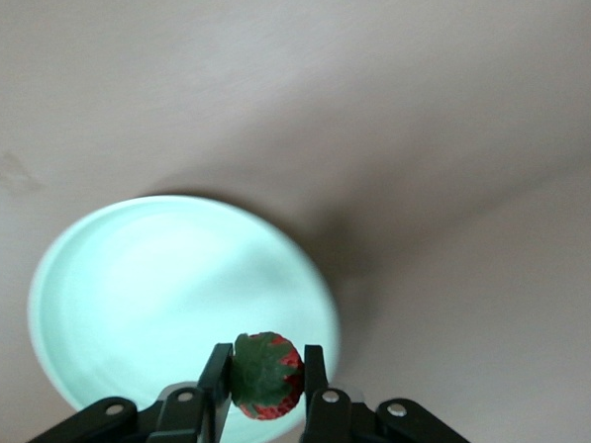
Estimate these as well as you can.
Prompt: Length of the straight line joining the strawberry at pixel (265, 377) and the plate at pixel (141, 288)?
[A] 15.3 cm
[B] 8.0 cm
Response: [A] 15.3 cm

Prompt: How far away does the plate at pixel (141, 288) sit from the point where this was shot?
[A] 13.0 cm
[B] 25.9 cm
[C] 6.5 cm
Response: [B] 25.9 cm

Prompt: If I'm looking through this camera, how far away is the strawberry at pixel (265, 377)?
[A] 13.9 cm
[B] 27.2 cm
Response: [A] 13.9 cm

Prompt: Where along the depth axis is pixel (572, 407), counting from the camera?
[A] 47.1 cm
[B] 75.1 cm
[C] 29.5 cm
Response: [C] 29.5 cm

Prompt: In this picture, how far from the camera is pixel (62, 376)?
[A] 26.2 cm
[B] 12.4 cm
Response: [A] 26.2 cm

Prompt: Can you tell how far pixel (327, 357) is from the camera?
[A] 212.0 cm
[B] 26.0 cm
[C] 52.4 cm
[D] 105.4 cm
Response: [B] 26.0 cm

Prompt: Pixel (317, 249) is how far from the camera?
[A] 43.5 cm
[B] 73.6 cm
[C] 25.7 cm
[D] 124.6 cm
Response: [C] 25.7 cm

